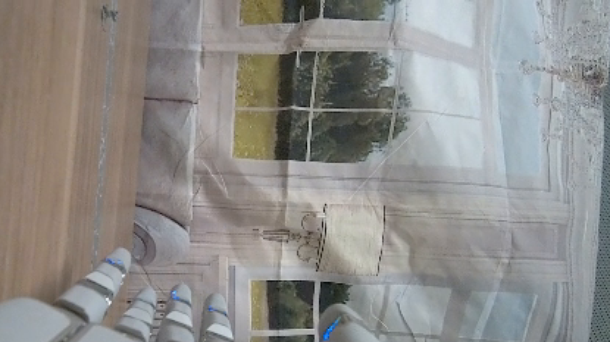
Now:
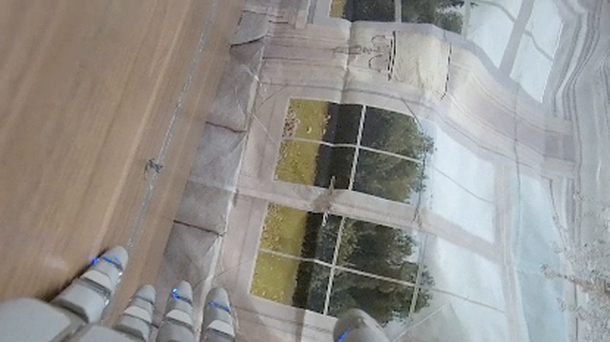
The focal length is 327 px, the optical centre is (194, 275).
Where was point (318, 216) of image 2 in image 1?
[291, 57]
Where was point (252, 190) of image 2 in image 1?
[218, 43]
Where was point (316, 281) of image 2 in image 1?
[296, 128]
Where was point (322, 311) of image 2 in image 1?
[304, 159]
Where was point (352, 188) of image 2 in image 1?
[323, 15]
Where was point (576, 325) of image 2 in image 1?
[549, 117]
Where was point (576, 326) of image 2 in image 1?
[549, 118]
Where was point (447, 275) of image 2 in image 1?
[424, 92]
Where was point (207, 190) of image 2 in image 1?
[172, 54]
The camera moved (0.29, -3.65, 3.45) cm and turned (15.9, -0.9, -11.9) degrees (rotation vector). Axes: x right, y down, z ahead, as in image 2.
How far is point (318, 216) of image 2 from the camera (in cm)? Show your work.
In image 1: (291, 57)
Lens distortion: small, but non-square pixels can throw off triangulation
Estimated depth: about 54.0 cm
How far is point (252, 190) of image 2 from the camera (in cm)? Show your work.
In image 1: (218, 43)
Lens distortion: small, but non-square pixels can throw off triangulation
Estimated depth: about 56.3 cm
